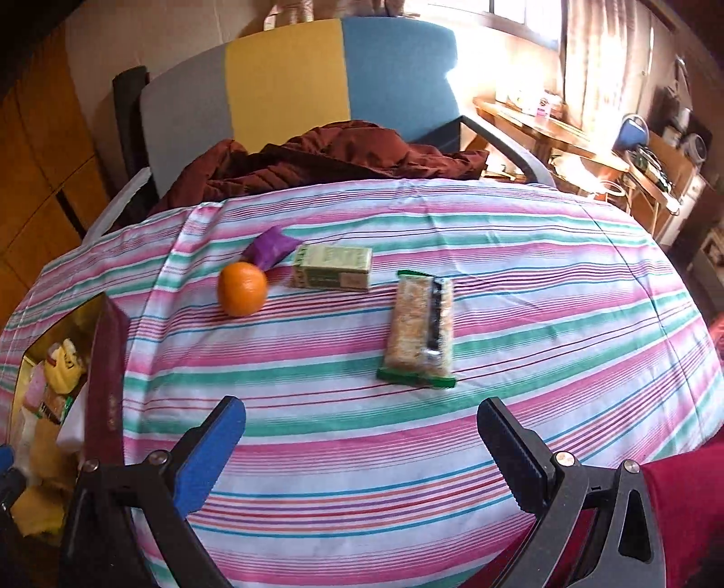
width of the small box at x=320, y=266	41 mm
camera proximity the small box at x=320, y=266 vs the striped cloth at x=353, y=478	The striped cloth
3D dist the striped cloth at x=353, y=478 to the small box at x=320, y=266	175 mm
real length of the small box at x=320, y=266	71 mm
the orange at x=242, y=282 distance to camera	221 mm
